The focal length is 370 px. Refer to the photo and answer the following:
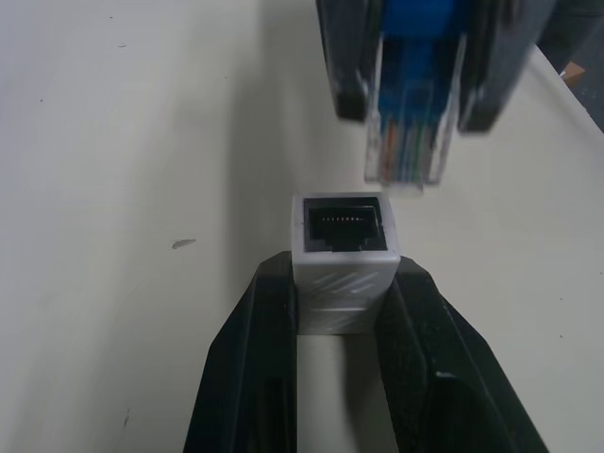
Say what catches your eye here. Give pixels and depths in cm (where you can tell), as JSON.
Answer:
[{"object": "white coupler", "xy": [343, 259], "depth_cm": 7.0}, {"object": "blue cable", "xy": [408, 122]}]

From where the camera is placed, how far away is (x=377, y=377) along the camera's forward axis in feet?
0.284

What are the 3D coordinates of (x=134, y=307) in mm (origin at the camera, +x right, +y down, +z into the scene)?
(-44, 21, 97)

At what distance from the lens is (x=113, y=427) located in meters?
0.082

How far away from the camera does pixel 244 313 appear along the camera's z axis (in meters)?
0.068

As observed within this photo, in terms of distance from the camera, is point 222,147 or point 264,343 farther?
point 222,147

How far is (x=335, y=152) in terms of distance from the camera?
0.134 metres

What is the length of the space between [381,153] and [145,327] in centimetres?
7.2

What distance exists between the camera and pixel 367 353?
0.293 ft

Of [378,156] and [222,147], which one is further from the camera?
[222,147]

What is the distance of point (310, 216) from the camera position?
7.6 cm

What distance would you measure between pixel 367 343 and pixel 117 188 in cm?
9.1

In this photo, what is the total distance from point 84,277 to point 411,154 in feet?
0.299

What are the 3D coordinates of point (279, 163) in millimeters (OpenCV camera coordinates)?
(-8, -22, 130)

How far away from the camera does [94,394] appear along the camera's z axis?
8.5 centimetres

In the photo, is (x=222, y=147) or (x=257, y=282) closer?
(x=257, y=282)

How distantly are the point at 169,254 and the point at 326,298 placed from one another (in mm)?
51

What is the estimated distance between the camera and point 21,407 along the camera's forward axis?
0.275 feet
